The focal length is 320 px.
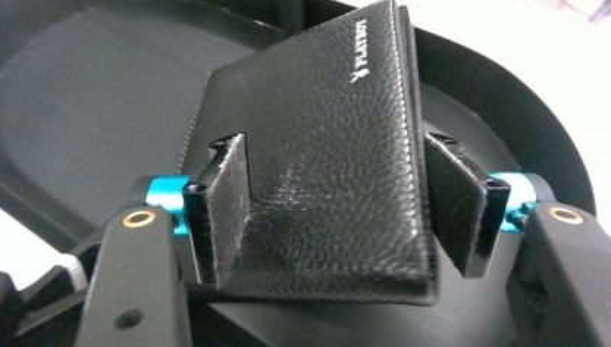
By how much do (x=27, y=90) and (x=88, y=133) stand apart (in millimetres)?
51

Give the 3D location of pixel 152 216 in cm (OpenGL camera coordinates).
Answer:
(-3.4, -0.9, -7.0)

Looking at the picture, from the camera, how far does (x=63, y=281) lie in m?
0.066

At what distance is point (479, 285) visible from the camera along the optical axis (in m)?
0.119

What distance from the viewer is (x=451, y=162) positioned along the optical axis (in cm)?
8.1

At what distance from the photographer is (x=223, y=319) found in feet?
0.370

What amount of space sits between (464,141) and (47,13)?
9.76 inches

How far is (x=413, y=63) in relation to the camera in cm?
11.8

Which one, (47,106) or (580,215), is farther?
(47,106)

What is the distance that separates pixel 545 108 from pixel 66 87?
0.747 ft

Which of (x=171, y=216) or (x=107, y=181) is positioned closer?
(x=171, y=216)

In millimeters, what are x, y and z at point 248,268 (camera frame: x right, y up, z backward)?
(-16, -27, -92)

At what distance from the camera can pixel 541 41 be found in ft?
0.610

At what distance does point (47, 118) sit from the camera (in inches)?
6.40

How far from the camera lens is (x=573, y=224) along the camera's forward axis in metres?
0.068

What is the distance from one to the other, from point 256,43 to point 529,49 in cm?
15.8

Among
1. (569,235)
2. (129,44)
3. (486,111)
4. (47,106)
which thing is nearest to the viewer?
(569,235)

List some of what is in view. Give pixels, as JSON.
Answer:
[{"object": "black leather wallet", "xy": [326, 131]}]
